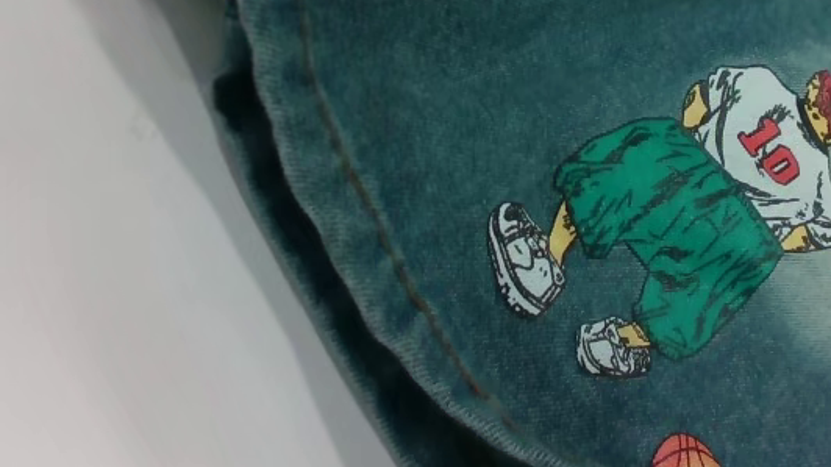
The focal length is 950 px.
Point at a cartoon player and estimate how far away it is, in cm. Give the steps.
Location: (716, 192)
Edge pixels: (623, 125), (747, 297)
Span in the image = √((747 - 623)² + (297 - 125)²) = 212 px
True span ≈ 5.6 cm
Distance from the camera = focal length × true span / span in the image = 950 × 5.6 / 212 = 25.1 cm
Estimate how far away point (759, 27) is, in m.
0.29
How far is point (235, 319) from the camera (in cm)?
16.9
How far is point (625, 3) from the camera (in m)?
0.24
